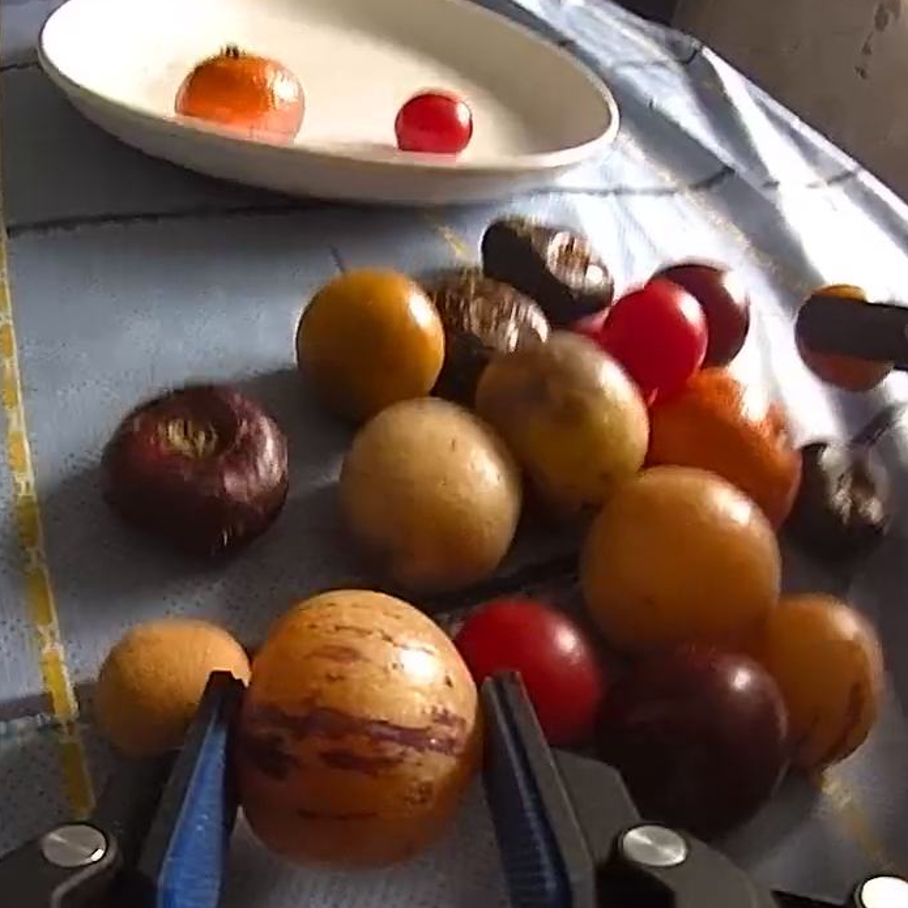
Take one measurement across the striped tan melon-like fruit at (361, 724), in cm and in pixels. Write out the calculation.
Real size ≈ 4.0 cm
Edges: (356, 870), (366, 590)
Apparent size = √((366 − 356)² + (870 − 590)²) = 280 px
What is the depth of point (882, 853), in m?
0.15
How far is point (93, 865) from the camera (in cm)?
7.1
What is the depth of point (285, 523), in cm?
18.6
